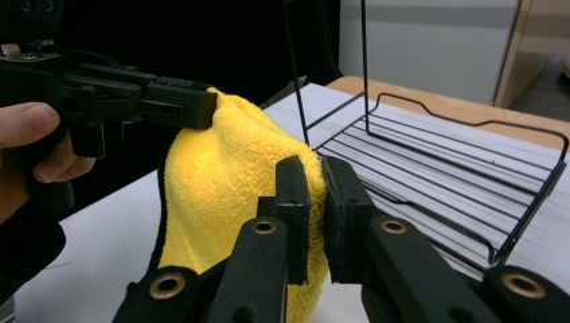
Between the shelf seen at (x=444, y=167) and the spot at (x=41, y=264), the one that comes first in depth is the spot at (x=41, y=264).
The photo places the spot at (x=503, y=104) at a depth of 1.284 m.
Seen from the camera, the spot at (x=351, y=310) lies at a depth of 0.222 m.
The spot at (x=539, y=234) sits 0.240 m from the camera.
